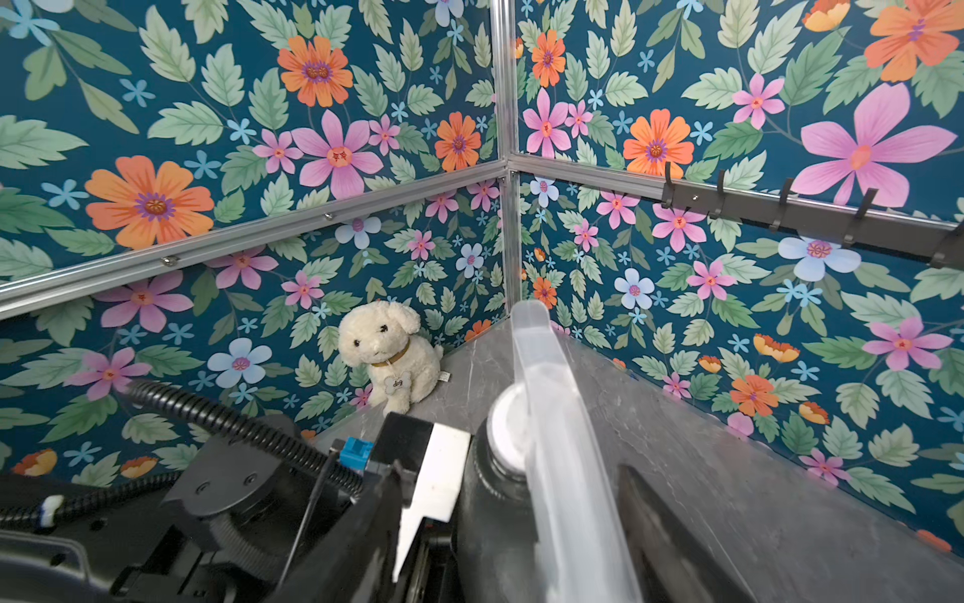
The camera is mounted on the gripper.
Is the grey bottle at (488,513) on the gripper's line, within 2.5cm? nope
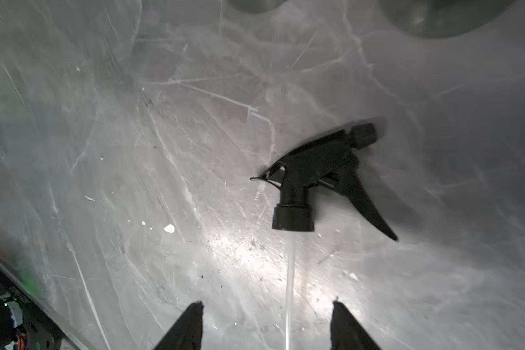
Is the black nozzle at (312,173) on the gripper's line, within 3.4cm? nope
